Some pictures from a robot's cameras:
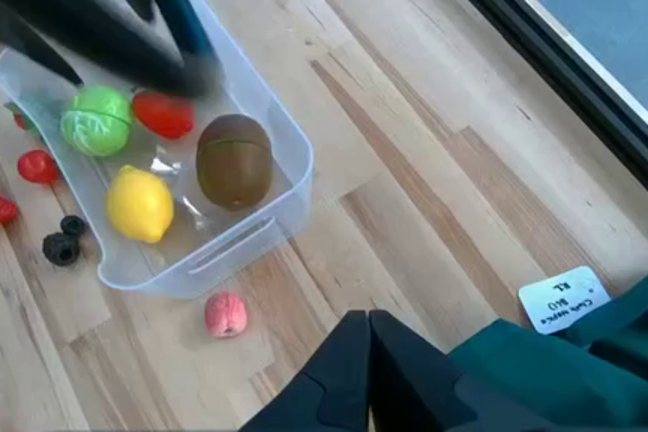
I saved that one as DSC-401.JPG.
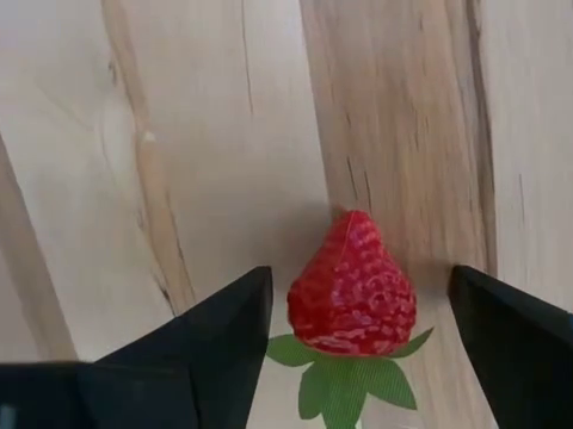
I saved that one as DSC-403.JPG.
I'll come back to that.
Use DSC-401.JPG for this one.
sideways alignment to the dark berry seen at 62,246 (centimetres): left: 19.8
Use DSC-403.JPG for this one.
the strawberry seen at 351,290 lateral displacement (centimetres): left: 0.5
